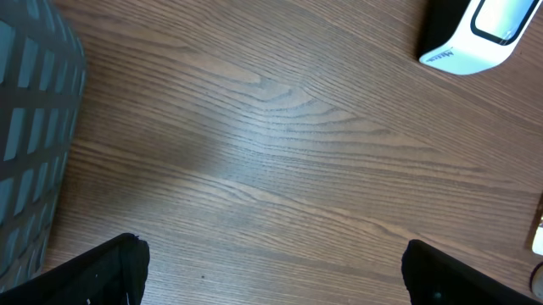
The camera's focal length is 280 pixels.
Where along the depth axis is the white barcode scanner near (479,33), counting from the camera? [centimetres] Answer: 30.2 cm.
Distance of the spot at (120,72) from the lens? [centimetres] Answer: 26.8 cm.
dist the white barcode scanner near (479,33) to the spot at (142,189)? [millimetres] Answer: 403 mm.
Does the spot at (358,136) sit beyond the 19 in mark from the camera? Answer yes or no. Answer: No.
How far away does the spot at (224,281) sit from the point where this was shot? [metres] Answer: 0.325 m.
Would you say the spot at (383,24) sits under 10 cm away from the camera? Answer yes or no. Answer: No.
